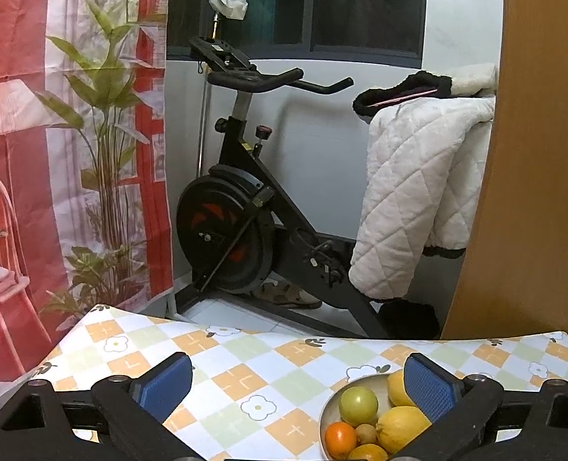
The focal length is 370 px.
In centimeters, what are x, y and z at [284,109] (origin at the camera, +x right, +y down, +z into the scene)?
(-0.2, -49.0, 143.6)

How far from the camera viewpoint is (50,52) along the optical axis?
0.660 m

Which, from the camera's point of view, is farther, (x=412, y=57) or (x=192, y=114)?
(x=192, y=114)

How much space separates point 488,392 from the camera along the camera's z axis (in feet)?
0.266

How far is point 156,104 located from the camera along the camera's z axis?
997mm

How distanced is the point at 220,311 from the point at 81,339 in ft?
3.186

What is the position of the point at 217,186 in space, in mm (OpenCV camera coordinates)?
(-238, -160, 1314)

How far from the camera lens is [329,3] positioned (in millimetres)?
1331

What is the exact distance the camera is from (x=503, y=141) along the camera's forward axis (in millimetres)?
563

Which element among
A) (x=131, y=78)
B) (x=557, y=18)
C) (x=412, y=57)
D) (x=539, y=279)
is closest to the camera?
(x=557, y=18)

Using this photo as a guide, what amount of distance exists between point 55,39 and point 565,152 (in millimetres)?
1083

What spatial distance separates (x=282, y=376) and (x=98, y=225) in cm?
71.3

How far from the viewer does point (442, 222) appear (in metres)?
0.831

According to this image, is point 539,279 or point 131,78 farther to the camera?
point 131,78

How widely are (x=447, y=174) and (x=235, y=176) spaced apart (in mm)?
735

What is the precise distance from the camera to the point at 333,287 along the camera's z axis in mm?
1217

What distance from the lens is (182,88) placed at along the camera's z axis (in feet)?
4.734

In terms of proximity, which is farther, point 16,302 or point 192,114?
point 192,114

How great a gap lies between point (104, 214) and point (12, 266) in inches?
11.93

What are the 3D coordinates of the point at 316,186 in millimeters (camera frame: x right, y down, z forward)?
(126, -176, 1462)

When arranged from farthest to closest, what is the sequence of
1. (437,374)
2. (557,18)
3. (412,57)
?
(412,57)
(557,18)
(437,374)

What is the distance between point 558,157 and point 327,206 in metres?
0.999

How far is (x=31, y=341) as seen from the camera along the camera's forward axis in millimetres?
778
